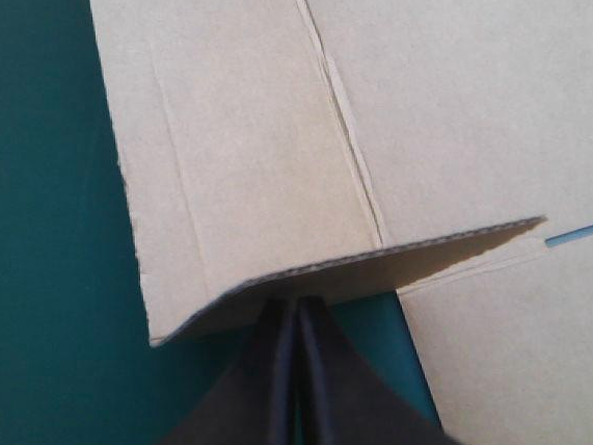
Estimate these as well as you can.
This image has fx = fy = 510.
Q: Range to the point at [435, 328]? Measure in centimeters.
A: About 20.0 centimeters.
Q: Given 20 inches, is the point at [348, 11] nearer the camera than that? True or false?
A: True.
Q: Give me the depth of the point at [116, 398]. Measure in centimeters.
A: About 22.4 centimeters.
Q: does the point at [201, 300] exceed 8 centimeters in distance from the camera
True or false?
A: True.
